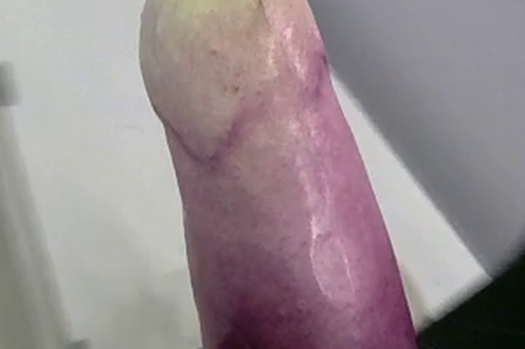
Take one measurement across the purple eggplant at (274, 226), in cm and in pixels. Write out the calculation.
Physical span ≈ 3.6 cm
Endpoints: (187, 245), (378, 205)
Apparent span = √((378 − 187)² + (245 − 205)²) = 195 px
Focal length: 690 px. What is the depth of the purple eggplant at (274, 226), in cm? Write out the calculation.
Depth = focal length × physical span ÷ apparent span = 690 × 3.6 ÷ 195 = 12.7 cm
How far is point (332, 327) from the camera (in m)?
0.12
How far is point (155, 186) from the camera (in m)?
0.60
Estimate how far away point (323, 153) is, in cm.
11.7
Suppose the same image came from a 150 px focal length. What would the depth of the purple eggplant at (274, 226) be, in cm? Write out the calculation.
Depth = focal length × physical span ÷ apparent span = 150 × 3.6 ÷ 195 = 2.8 cm
